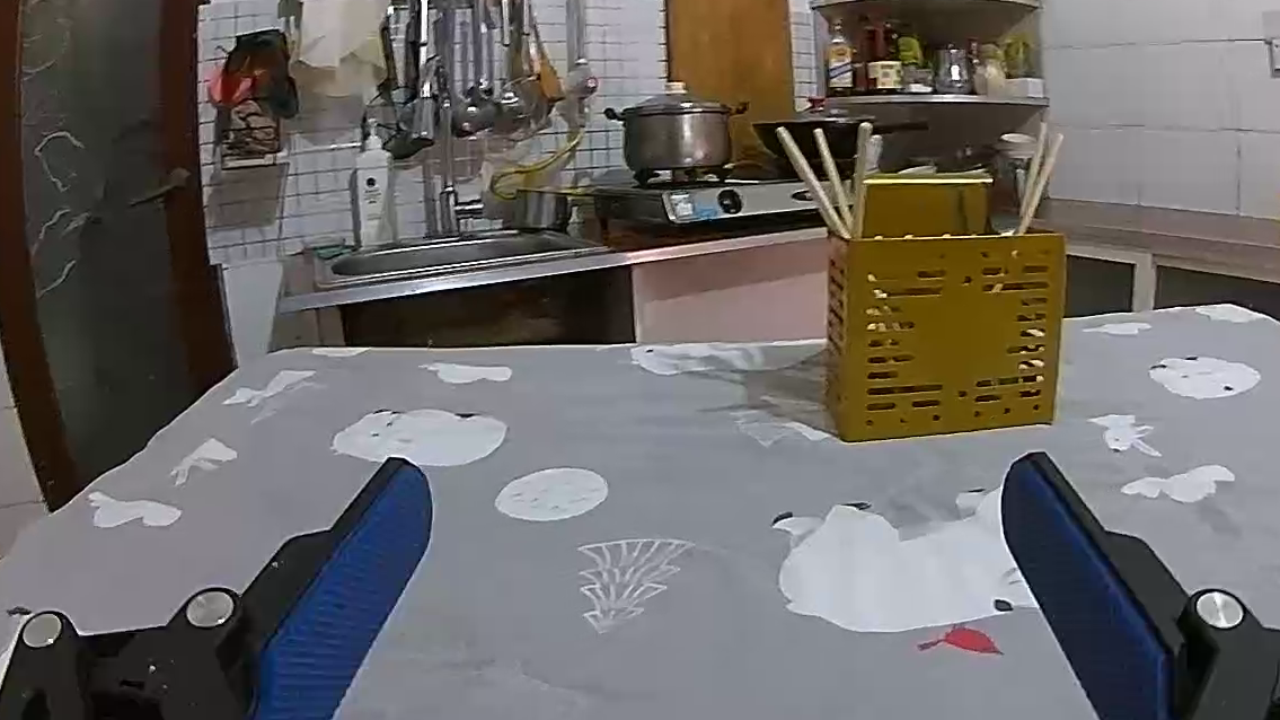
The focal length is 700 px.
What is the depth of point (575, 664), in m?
0.23
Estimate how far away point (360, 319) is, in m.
1.08
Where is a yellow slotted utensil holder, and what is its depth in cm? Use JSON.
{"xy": [946, 335], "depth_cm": 42.1}
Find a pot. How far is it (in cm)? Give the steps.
Location: (679, 132)
Endpoints: (622, 137), (730, 128)
Apparent size = √((730 − 622)² + (137 − 128)²) = 108 px
Actual size ≈ 23.8 cm
Distance = focal length × actual size / apparent size = 700 × 23.8 / 108 = 154.3 cm
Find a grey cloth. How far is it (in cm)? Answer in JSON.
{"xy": [668, 679], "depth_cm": 22.0}
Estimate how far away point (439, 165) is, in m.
1.52
